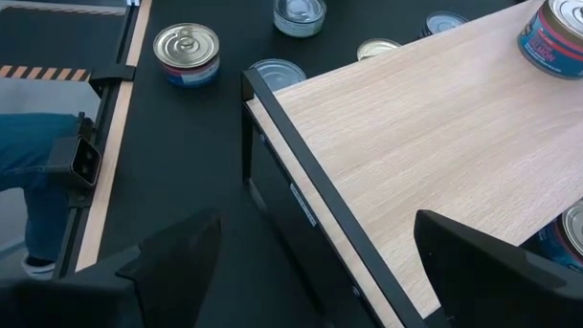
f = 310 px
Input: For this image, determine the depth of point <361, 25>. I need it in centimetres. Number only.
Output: 54.2
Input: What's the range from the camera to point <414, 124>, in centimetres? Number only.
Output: 25.9
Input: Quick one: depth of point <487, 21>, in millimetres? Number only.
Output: 342
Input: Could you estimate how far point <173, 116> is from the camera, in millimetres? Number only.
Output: 415
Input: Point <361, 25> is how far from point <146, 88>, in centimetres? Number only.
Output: 36.9
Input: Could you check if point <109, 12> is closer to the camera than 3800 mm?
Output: Yes
